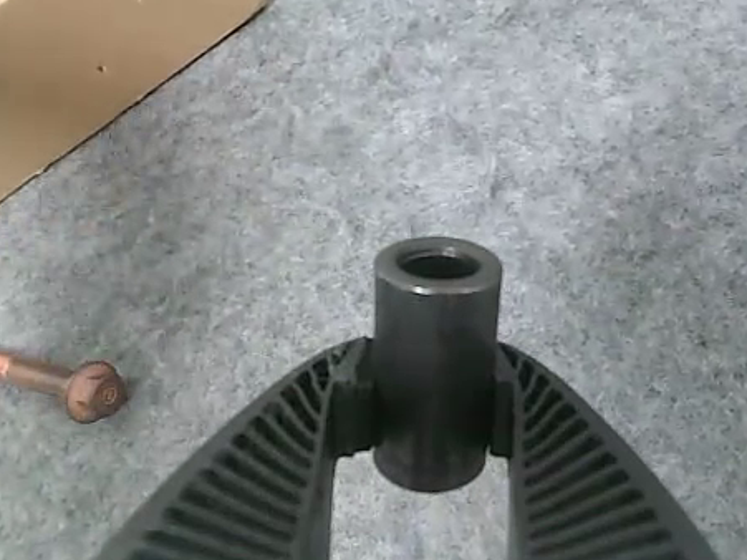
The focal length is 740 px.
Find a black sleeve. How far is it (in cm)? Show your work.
Position in the image: (434, 337)
Endpoints: (429, 491), (439, 237)
Apparent size = sqrt((439 - 429)^2 + (491 - 237)^2) = 254 px
Physical size ≈ 4.3 cm
Depth = focal length * physical size / apparent size = 740 * 4.3 / 254 = 12.5 cm
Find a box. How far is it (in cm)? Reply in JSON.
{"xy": [78, 22], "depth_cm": 26.8}
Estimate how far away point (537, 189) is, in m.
0.248
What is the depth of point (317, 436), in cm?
10.6
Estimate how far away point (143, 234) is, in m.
0.284
